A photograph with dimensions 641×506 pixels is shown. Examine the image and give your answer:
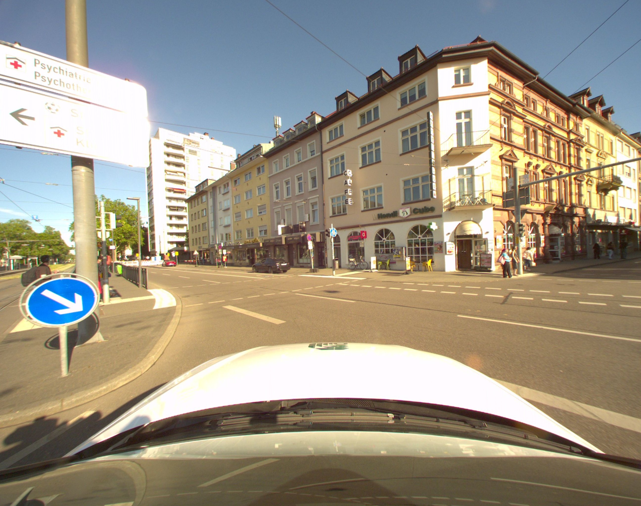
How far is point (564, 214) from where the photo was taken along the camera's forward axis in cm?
2234

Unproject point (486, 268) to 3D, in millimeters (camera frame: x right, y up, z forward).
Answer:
(10432, -1112, 15507)

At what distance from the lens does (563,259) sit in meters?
21.4

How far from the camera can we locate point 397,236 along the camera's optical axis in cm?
1901

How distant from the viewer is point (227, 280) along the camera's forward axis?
15.3 m

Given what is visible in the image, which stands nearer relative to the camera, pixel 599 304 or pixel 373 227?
pixel 599 304

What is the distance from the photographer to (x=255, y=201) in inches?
1335

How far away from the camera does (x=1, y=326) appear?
5794 millimetres

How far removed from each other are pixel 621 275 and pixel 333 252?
729 inches

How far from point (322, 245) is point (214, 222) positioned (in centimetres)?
2703

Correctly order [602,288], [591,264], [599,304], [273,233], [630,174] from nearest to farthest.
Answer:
[599,304] < [602,288] < [591,264] < [273,233] < [630,174]

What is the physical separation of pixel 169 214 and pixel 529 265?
86.6 metres

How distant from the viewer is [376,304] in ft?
22.3

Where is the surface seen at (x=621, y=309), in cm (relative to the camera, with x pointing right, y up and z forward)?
(675, -130, 545)

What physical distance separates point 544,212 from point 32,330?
2951cm

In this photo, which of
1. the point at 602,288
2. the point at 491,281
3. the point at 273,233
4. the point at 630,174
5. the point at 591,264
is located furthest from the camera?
the point at 630,174

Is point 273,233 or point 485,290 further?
point 273,233

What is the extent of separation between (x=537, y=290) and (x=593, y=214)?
1103 inches

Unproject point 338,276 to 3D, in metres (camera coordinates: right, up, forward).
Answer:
(0.87, -1.57, 15.23)

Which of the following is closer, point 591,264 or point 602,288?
point 602,288

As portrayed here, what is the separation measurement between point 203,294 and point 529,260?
19328 mm

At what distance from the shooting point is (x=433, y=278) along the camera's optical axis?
12.6 m

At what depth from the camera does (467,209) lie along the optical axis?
16.0 metres
